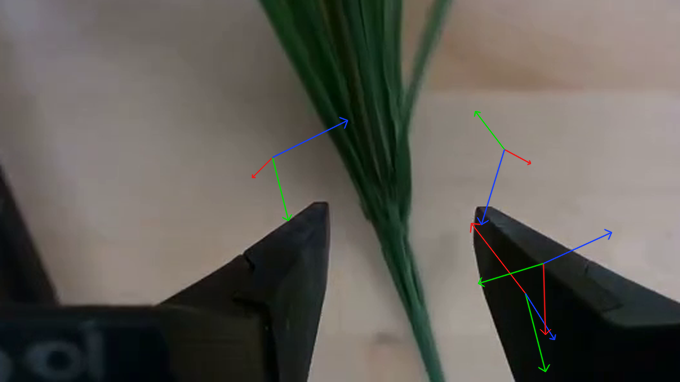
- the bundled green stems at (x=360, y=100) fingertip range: 3.5 cm
